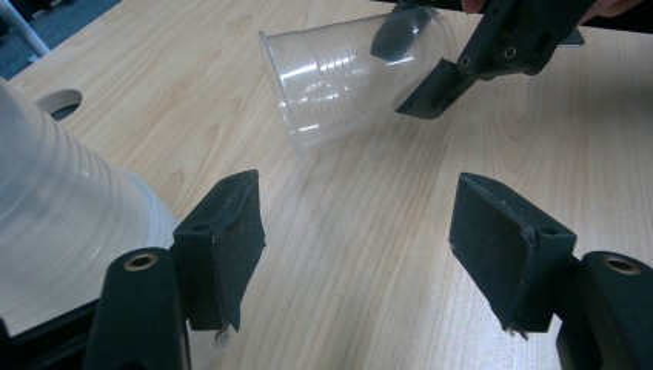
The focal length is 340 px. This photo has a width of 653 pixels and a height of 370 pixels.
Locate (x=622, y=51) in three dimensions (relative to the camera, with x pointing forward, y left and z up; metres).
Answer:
(0.287, -0.256, 0.116)

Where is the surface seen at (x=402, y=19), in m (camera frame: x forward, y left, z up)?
(0.176, -0.040, 0.088)

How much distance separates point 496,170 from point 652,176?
0.094 m

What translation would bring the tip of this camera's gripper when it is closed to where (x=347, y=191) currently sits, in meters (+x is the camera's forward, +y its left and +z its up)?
(0.112, -0.004, 0.003)

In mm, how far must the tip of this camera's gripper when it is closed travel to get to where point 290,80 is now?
82

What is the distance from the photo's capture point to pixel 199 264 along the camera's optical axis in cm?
7.1

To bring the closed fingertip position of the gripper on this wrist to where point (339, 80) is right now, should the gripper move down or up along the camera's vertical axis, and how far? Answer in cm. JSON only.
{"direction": "up", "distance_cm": 6.1}

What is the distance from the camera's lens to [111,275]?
6.3 centimetres

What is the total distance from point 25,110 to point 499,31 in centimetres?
17.1

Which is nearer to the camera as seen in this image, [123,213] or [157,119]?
[123,213]

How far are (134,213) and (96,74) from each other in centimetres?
30.6

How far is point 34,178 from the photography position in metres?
0.080

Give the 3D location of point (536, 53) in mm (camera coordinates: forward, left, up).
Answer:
(141, -89, 56)

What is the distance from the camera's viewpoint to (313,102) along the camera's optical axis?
6.69 inches

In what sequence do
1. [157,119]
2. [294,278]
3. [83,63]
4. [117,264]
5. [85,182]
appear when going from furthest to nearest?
[83,63], [157,119], [294,278], [85,182], [117,264]

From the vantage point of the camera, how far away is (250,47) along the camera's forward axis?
33.8 cm

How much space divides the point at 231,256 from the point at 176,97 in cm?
26.8

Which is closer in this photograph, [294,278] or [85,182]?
[85,182]

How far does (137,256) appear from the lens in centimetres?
6.9

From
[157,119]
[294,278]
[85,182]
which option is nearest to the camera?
[85,182]

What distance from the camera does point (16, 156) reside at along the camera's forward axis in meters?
0.077

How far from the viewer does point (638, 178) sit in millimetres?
213

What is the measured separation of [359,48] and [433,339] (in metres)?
0.153

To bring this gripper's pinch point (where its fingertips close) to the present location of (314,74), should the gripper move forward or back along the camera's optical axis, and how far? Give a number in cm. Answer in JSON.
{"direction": "forward", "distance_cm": 5.4}

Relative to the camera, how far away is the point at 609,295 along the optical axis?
2.25 inches

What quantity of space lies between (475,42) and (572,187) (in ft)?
0.417

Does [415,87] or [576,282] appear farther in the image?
[415,87]
